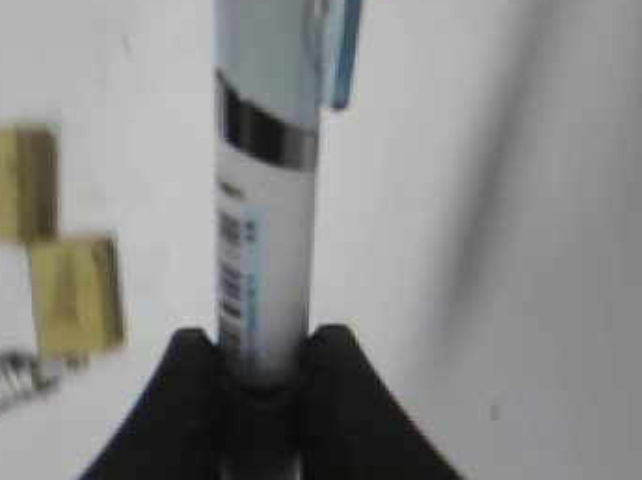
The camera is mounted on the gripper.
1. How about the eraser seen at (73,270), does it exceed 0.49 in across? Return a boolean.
true
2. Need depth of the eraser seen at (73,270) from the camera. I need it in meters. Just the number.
0.253
